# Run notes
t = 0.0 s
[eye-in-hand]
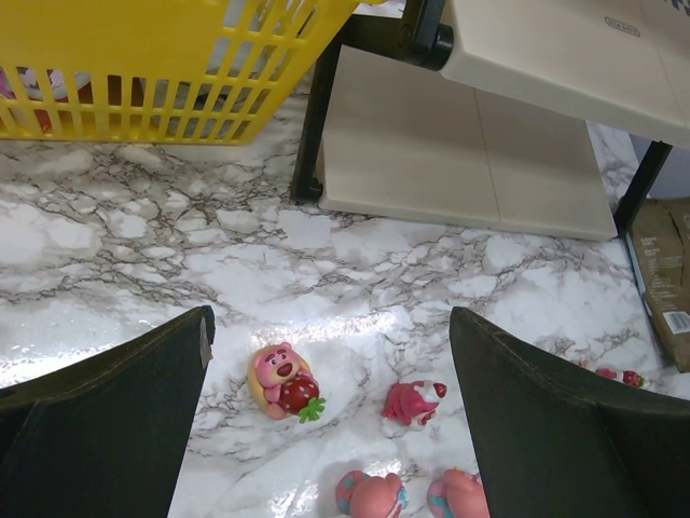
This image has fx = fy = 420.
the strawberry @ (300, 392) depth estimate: 0.33 m
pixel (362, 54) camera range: 0.49 m
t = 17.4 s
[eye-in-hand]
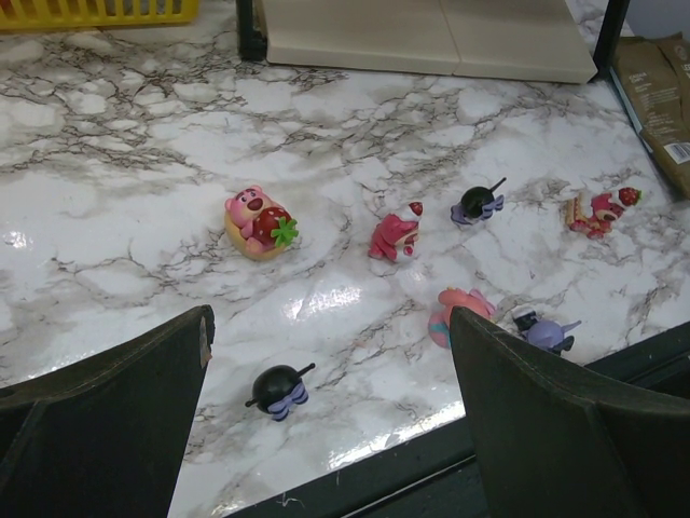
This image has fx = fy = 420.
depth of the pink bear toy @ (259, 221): 0.34 m
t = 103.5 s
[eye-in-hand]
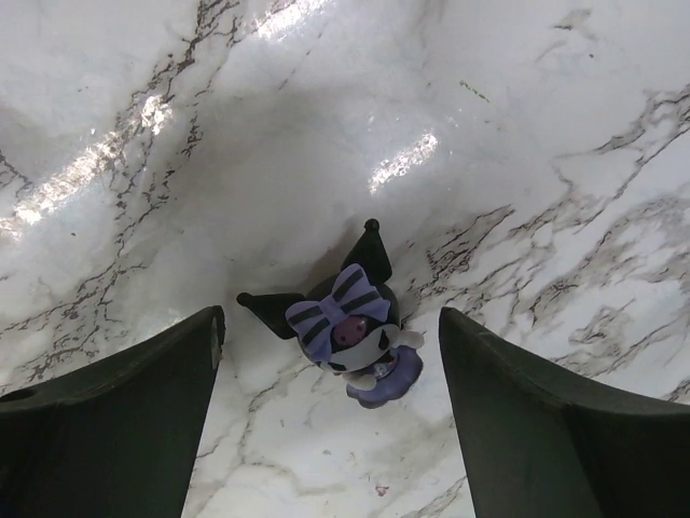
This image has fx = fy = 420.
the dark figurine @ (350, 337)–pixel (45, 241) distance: 0.10 m
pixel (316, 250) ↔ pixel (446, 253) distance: 0.05 m
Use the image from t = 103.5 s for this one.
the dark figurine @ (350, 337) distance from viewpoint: 0.14 m
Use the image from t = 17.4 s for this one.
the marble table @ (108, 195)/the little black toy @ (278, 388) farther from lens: the marble table
